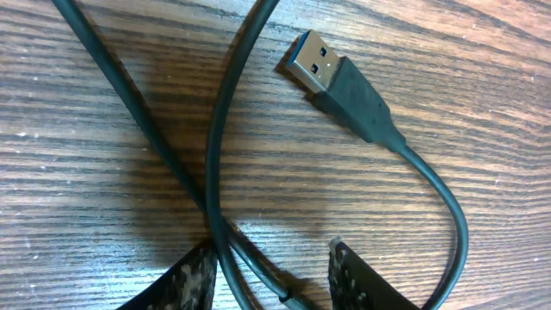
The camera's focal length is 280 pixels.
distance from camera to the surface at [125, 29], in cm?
Depth: 7.1 centimetres.

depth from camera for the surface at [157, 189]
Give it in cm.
The depth is 8.5 centimetres.

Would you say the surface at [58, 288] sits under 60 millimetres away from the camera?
No.

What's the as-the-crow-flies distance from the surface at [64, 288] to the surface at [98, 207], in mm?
Around 31 millimetres, point to point.

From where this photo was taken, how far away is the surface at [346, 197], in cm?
The surface at [346, 197] sits about 10.3 centimetres away.

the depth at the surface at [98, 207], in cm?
It's roughly 8.2 centimetres from the lens.

